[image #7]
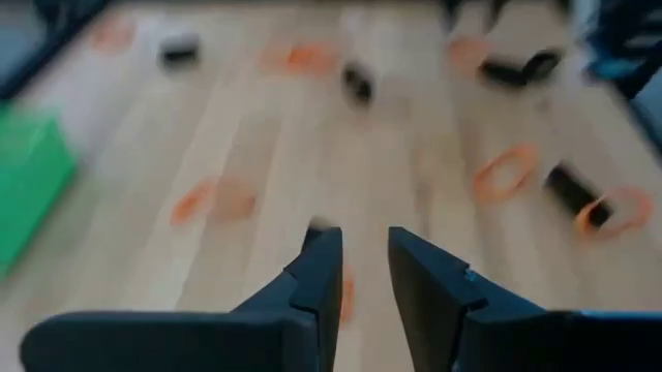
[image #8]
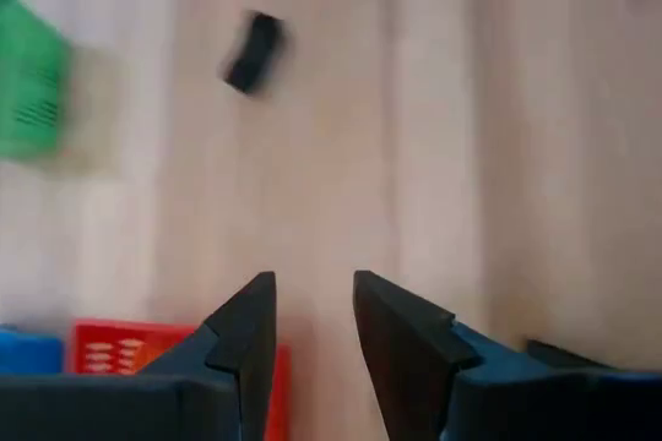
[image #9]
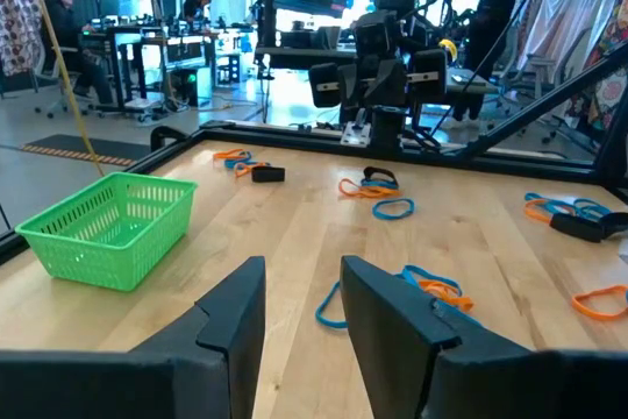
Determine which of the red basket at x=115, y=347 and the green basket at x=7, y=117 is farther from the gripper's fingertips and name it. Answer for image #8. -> green basket
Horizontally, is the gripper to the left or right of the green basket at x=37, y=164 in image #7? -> right
